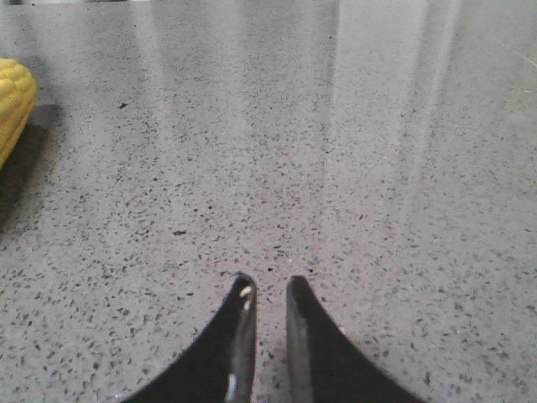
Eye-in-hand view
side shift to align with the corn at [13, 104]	148 millimetres left.
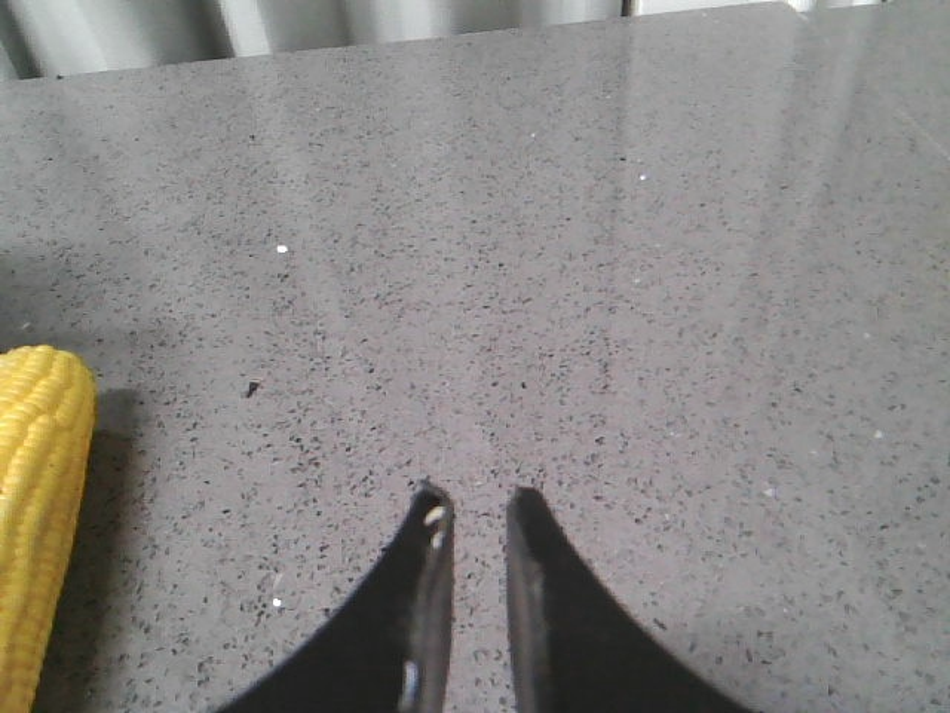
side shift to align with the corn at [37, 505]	131 millimetres left.
